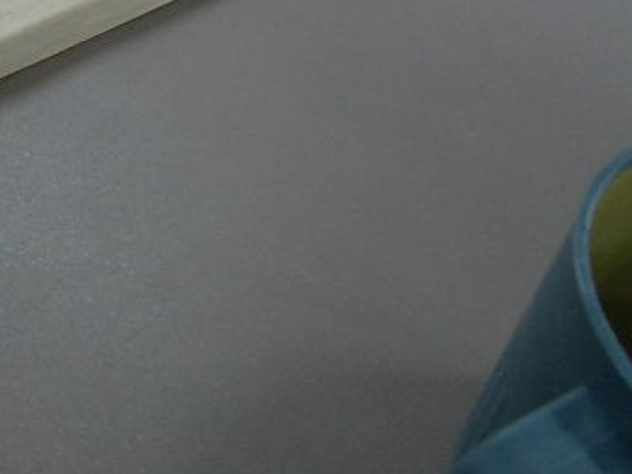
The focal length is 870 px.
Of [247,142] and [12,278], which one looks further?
[247,142]

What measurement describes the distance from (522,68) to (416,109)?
0.176 ft

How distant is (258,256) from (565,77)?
0.153 meters

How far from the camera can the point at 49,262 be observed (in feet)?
0.806

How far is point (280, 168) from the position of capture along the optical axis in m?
0.283

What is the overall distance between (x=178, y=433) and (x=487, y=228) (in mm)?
120

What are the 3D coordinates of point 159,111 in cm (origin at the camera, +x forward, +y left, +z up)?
(29.1, 5.3, 4.3)

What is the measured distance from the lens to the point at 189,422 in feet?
0.729

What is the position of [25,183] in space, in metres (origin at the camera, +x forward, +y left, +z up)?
(0.262, 0.089, 0.016)

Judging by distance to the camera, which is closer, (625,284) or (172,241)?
(625,284)

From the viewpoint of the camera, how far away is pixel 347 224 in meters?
0.272

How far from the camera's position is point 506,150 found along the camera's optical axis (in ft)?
1.001

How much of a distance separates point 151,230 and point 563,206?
0.445 ft

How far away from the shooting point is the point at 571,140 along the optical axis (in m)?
0.314

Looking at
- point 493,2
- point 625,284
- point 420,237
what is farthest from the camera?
point 493,2

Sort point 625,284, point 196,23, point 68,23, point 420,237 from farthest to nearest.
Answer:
point 196,23, point 68,23, point 420,237, point 625,284

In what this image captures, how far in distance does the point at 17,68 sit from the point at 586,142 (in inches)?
7.93

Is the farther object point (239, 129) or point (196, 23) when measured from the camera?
point (196, 23)

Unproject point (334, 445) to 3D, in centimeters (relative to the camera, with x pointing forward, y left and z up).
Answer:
(22.5, -0.5, -5.3)

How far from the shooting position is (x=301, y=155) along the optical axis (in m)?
0.288

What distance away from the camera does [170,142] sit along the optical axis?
28.3 centimetres

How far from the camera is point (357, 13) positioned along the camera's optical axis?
34.3cm

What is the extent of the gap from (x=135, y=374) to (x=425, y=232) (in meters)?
0.102
